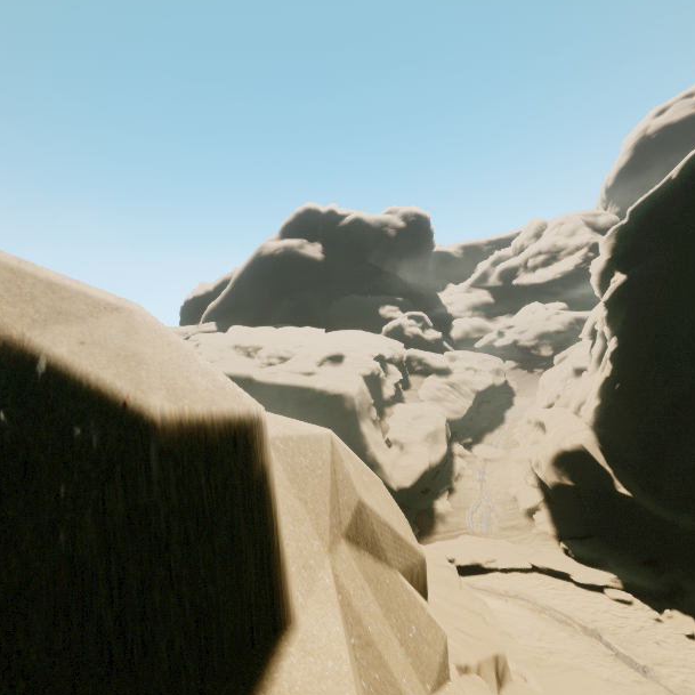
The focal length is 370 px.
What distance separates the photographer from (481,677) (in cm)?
815

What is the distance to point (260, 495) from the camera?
32.1 inches

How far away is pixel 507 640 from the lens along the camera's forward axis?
1240 cm

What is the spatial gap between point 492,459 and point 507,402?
12.6m

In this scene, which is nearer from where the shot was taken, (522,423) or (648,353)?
(648,353)

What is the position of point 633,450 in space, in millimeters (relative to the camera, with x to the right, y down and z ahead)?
(15337, 5522, 19634)

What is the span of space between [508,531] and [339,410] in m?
13.7

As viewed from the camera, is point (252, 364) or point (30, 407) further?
point (252, 364)

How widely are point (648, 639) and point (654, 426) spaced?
30.4 ft

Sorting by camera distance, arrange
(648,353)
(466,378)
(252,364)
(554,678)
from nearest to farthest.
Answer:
(554,678) → (648,353) → (252,364) → (466,378)

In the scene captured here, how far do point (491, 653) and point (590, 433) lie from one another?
17.0 meters

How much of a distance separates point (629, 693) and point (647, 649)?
283cm

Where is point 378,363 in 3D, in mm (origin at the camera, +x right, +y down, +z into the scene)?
(2897, 1548, 34758)

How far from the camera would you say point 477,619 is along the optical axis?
10589 mm

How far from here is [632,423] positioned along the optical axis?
19.7 meters

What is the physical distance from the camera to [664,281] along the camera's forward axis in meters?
17.9

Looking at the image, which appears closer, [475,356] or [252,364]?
[252,364]

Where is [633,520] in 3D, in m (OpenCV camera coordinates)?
(14.33, 8.71, 18.30)

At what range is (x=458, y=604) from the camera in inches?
423

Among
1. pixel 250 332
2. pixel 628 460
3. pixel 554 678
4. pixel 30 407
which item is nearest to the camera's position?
pixel 30 407

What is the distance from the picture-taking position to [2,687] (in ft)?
1.55

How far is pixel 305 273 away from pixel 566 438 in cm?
5474

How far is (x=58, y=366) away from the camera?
61 cm
